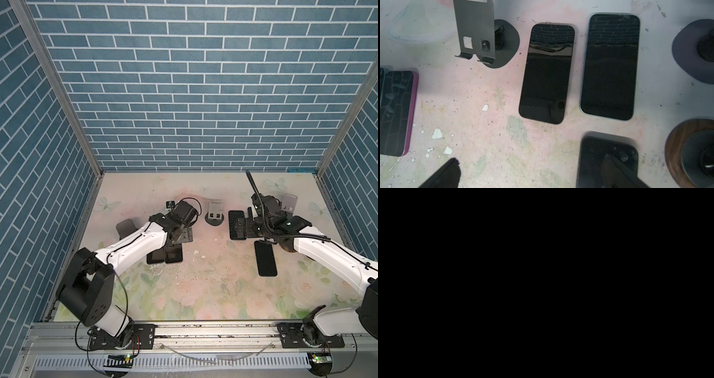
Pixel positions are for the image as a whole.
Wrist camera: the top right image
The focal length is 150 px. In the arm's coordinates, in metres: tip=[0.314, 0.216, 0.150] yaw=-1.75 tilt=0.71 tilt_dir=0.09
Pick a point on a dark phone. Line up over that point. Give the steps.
Dark phone: pixel (608, 145)
Spot straight below the gripper: (546, 135)
Offset right in the image: about 0.084 m
Offset up in the image: about -0.008 m
Image right, in the arm's axes = (cos(yaw), sin(yaw)) = (cos(-1.75), sin(-1.75)) = (-0.178, -0.984)
Image up, in the arm's axes = (-sin(yaw), cos(yaw)) = (0.984, -0.178)
Move = offset right * image right + offset up * image up = 0.084 * (-0.178, -0.984) + (-0.008) * (0.984, -0.178) = (-0.023, -0.081) m
New position = tip + move = (0.314, 0.216) + (-0.023, -0.081) = (0.291, 0.135) m
Distance to move = sqrt((-0.023)^2 + (-0.081)^2) = 0.084 m
Lined up before the move (within 0.02 m)? 0.084 >= 0.02, so no
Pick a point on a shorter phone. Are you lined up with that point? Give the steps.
Shorter phone: pixel (547, 72)
Spot straight below the gripper: (546, 135)
Offset right in the image: about 0.005 m
Offset up in the image: about 0.090 m
Image right, in the arm's axes = (cos(yaw), sin(yaw)) = (cos(-1.75), sin(-1.75)) = (-0.178, -0.984)
Image up, in the arm's axes = (-sin(yaw), cos(yaw)) = (0.984, -0.178)
Move = offset right * image right + offset up * image up = 0.005 * (-0.178, -0.984) + 0.090 * (0.984, -0.178) = (0.088, -0.021) m
New position = tip + move = (0.314, 0.216) + (0.088, -0.021) = (0.402, 0.195) m
Distance to move = sqrt(0.088^2 + (-0.021)^2) = 0.090 m
Lined up (within 0.02 m)? 0.090 >= 0.02, so no
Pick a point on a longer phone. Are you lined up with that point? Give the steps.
Longer phone: pixel (610, 66)
Spot straight below the gripper: (546, 135)
Offset right in the image: about 0.097 m
Offset up in the image: about 0.095 m
Image right, in the arm's axes = (cos(yaw), sin(yaw)) = (cos(-1.75), sin(-1.75)) = (-0.178, -0.984)
Image up, in the arm's axes = (-sin(yaw), cos(yaw)) = (0.984, -0.178)
Move = offset right * image right + offset up * image up = 0.097 * (-0.178, -0.984) + 0.095 * (0.984, -0.178) = (0.076, -0.112) m
New position = tip + move = (0.314, 0.216) + (0.076, -0.112) = (0.390, 0.104) m
Distance to move = sqrt(0.076^2 + (-0.112)^2) = 0.135 m
Lined up (within 0.02 m)? 0.135 >= 0.02, so no
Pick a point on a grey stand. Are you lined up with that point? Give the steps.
Grey stand: pixel (474, 27)
Spot straight below the gripper: (546, 135)
Offset right in the image: about -0.087 m
Offset up in the image: about 0.138 m
Image right, in the arm's axes = (cos(yaw), sin(yaw)) = (cos(-1.75), sin(-1.75)) = (-0.178, -0.984)
Image up, in the arm's axes = (-sin(yaw), cos(yaw)) = (0.984, -0.178)
Move = offset right * image right + offset up * image up = -0.087 * (-0.178, -0.984) + 0.138 * (0.984, -0.178) = (0.151, 0.061) m
New position = tip + move = (0.314, 0.216) + (0.151, 0.061) = (0.465, 0.277) m
Distance to move = sqrt(0.151^2 + 0.061^2) = 0.163 m
Lined up (within 0.02 m)? 0.163 >= 0.02, so no
